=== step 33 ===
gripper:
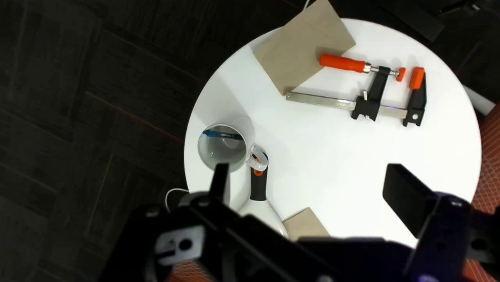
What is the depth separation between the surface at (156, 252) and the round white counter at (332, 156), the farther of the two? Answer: 50 centimetres.
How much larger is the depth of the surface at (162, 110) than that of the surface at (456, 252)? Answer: 126 centimetres.
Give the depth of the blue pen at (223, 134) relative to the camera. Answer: 51 centimetres.
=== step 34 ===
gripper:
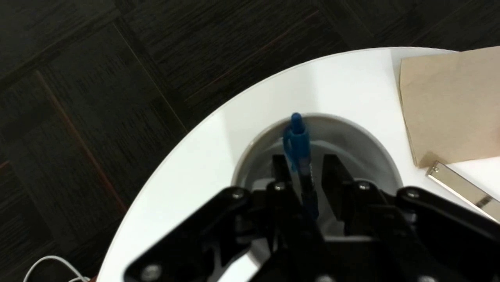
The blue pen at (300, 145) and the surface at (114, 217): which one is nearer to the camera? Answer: The blue pen at (300, 145).
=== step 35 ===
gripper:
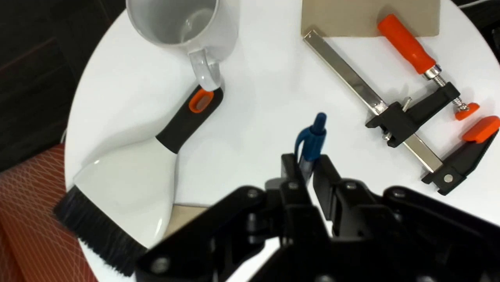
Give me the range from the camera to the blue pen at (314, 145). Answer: 16 centimetres.
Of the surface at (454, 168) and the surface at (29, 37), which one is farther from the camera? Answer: The surface at (29, 37).
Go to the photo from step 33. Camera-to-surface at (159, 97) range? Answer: 133 centimetres.
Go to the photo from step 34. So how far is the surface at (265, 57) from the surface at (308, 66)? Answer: 77 centimetres.
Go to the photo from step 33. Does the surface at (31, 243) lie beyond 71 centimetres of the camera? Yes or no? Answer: Yes.
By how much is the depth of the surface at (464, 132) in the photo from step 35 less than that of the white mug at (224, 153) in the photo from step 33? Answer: 21 centimetres.
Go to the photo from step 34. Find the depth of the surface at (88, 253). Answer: 91 centimetres.
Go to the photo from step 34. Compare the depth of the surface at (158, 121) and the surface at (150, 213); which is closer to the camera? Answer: The surface at (150, 213).
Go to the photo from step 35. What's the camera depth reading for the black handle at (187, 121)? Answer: 36 centimetres.
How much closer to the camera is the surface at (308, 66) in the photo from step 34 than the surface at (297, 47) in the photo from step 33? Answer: 26 centimetres.
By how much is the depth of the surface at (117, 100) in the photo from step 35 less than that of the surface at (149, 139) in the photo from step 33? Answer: 100 centimetres.
